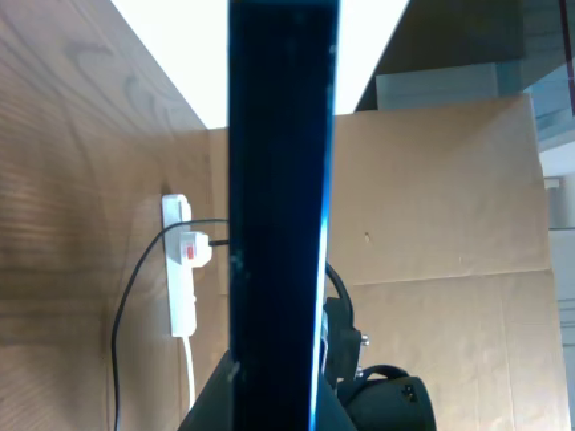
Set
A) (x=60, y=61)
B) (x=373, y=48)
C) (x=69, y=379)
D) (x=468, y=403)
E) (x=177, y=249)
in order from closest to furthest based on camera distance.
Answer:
1. (x=69, y=379)
2. (x=60, y=61)
3. (x=177, y=249)
4. (x=373, y=48)
5. (x=468, y=403)

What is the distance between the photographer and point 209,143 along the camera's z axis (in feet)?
3.472

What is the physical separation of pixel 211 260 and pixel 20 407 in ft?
2.311

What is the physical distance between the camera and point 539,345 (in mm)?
983

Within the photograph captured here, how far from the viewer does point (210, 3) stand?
0.509m

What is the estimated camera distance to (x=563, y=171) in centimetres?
281.6

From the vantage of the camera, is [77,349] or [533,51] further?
[533,51]

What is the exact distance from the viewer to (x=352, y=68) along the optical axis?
0.791 meters

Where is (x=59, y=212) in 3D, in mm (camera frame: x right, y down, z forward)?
(-182, -2, 335)

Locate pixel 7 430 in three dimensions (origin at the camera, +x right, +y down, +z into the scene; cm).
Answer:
(-17.1, 13.1, 25.3)

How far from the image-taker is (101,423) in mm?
377

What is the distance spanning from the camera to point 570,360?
293.5cm

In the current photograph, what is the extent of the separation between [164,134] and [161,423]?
411mm

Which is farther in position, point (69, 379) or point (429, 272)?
point (429, 272)

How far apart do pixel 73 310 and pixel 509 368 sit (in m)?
0.970

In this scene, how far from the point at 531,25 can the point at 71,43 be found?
3233mm

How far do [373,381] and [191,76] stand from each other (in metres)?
0.600

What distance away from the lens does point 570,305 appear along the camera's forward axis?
2943mm

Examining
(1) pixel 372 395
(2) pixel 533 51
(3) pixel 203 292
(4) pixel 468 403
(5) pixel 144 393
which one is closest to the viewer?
(1) pixel 372 395

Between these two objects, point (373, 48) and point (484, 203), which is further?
point (484, 203)

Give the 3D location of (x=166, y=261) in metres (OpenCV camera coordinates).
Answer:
(-0.174, 0.067, 0.612)

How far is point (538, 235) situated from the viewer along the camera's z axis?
0.990 m

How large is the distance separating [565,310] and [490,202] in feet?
8.190
